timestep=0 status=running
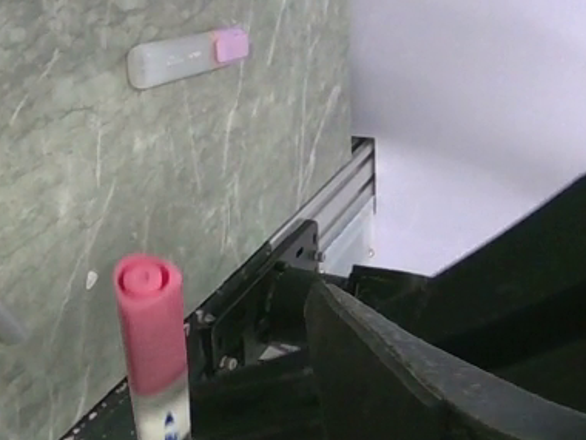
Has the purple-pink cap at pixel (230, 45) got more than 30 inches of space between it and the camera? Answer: No
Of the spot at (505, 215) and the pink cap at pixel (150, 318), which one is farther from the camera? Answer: The spot at (505, 215)
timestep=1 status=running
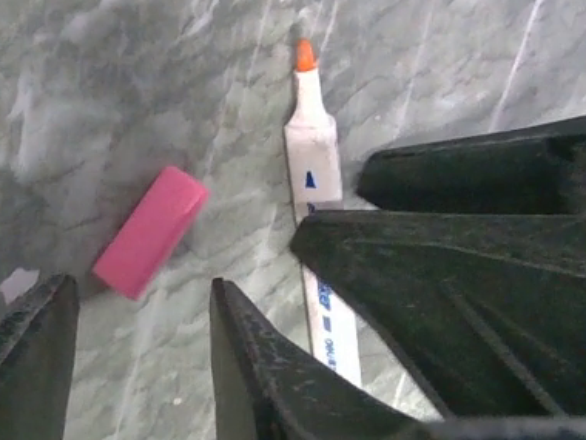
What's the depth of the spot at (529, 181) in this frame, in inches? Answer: 6.3 inches
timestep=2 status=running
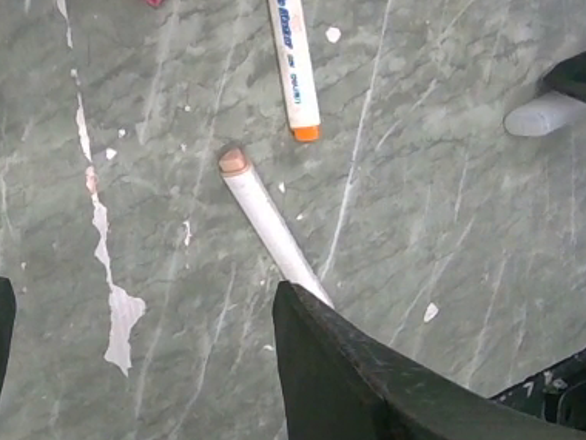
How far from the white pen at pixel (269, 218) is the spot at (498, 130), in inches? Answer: 6.0 inches
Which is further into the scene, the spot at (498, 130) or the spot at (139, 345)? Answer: The spot at (498, 130)
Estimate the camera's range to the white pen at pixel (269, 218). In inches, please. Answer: 11.1 inches
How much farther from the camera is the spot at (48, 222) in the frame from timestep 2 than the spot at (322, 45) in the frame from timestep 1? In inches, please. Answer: 2.6 inches
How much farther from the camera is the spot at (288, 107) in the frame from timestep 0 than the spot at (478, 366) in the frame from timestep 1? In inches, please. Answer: 16.6 inches
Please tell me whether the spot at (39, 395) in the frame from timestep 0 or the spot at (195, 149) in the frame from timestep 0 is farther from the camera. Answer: The spot at (195, 149) in the frame from timestep 0
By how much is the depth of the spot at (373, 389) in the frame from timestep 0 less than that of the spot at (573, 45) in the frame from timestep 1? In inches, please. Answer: 4.9 inches
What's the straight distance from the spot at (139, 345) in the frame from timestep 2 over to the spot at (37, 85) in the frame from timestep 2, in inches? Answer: 4.4 inches
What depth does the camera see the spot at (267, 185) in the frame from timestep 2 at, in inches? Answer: 11.4 inches
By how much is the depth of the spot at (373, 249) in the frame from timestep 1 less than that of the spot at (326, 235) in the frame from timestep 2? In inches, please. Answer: 6.7 inches
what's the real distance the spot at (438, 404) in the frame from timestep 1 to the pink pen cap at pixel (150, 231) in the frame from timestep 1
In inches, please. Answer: 2.8 inches
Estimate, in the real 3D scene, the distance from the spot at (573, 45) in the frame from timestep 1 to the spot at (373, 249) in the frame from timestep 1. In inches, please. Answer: 5.0 inches
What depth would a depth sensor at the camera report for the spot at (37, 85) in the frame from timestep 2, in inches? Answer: 8.6 inches
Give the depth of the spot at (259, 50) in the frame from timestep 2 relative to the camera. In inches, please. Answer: 10.7 inches
